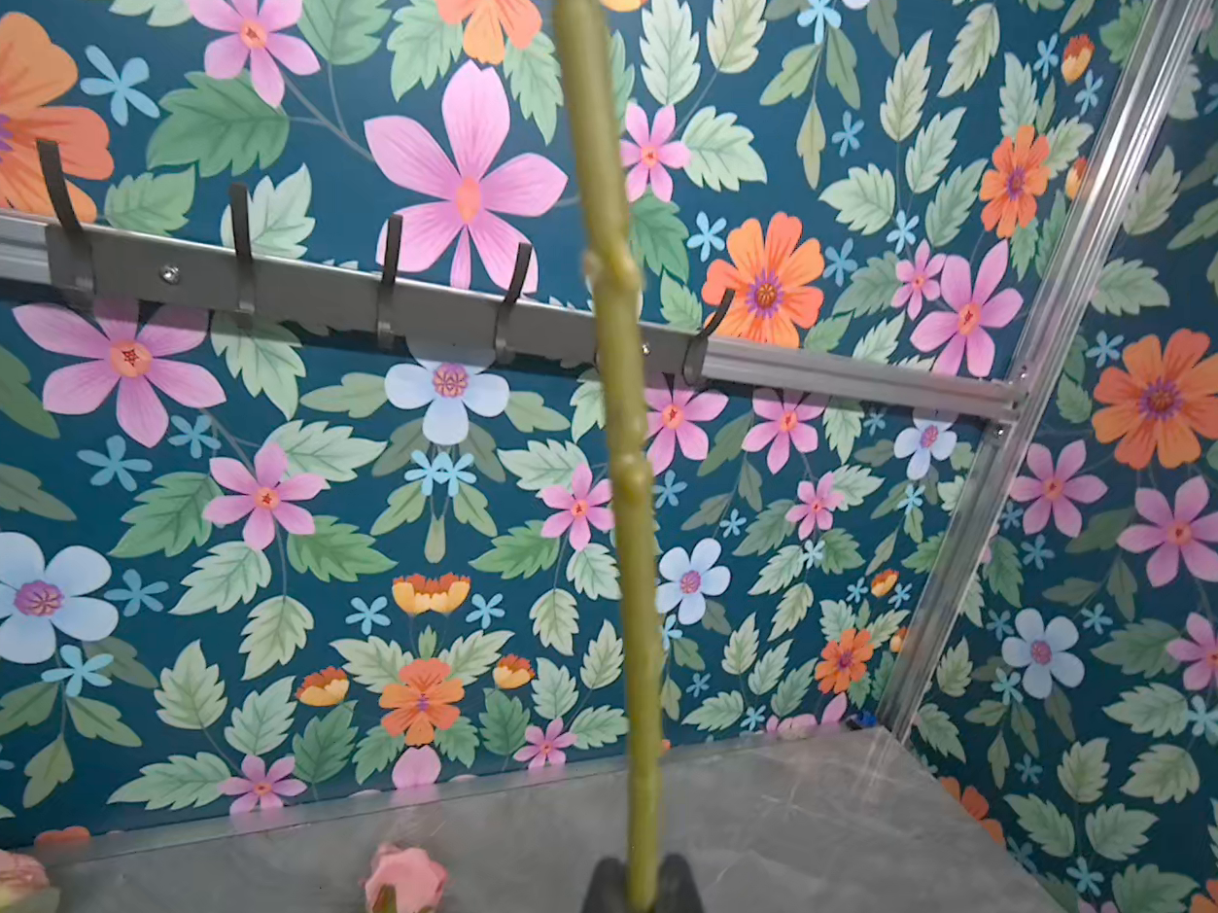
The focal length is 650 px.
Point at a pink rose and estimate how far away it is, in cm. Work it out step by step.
Pixel: (409, 870)
Edges: (371, 871), (441, 897)
Size in pixels = sqrt((441 - 371)^2 + (897 - 871)^2) = 75 px
True size ≈ 5.1 cm
Distance from the camera = focal length * true size / size in pixels = 650 * 5.1 / 75 = 44.2 cm
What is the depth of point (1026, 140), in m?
0.596
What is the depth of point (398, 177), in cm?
41.4
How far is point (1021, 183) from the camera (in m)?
0.611
